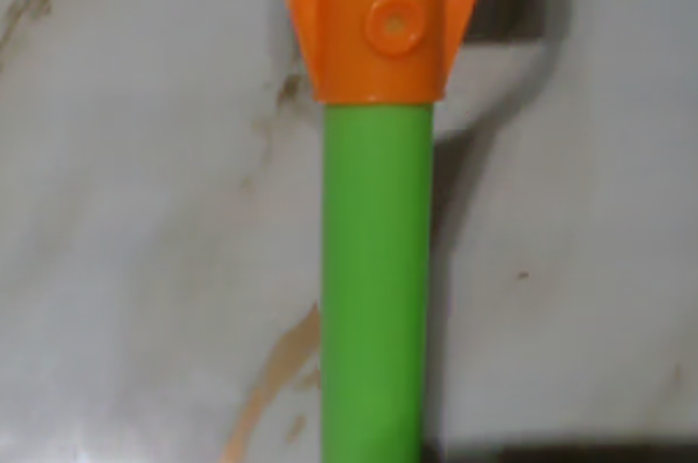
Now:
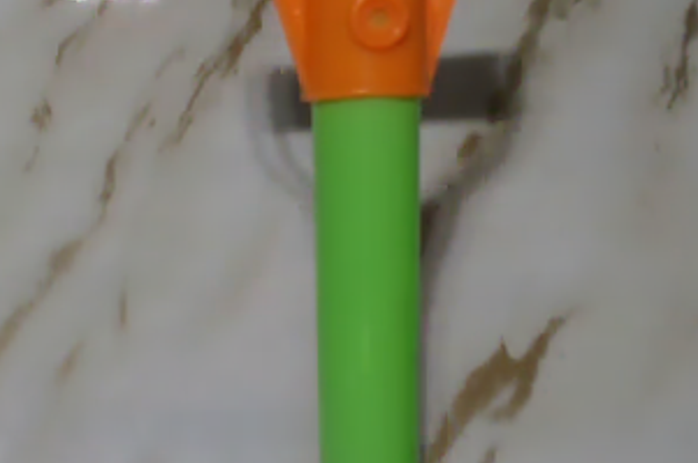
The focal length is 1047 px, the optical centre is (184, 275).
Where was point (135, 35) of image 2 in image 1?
out of view
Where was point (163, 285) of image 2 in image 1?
out of view
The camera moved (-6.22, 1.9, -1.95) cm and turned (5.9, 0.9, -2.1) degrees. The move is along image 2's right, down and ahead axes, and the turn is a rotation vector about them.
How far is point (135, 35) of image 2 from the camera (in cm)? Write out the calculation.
Match in image 1: out of view, so can't triangulate
Estimated depth ≈ 36.2 cm
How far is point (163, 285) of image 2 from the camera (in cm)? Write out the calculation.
Match in image 1: out of view, so can't triangulate
Estimated depth ≈ 33.2 cm
